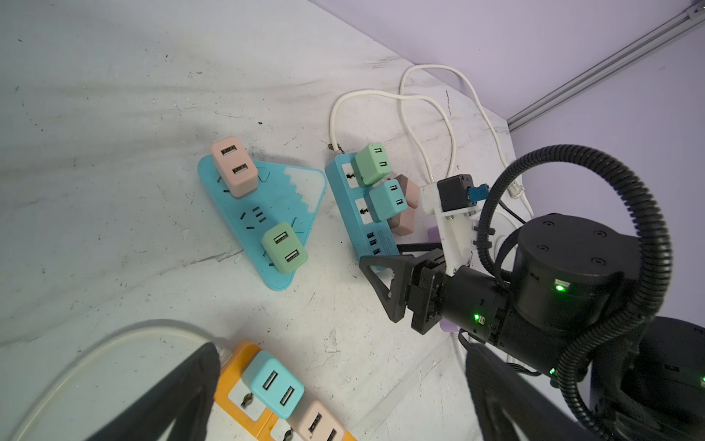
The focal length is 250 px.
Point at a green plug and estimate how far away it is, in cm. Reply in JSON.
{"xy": [284, 248], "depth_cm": 21.8}
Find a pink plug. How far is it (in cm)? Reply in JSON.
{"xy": [234, 165], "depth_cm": 21.6}
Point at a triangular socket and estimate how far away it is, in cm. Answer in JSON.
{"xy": [267, 213], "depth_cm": 26.3}
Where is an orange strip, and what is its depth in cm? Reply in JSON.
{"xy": [228, 385], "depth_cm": 20.9}
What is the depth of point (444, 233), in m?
0.254
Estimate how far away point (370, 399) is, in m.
0.301
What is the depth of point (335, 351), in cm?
29.5
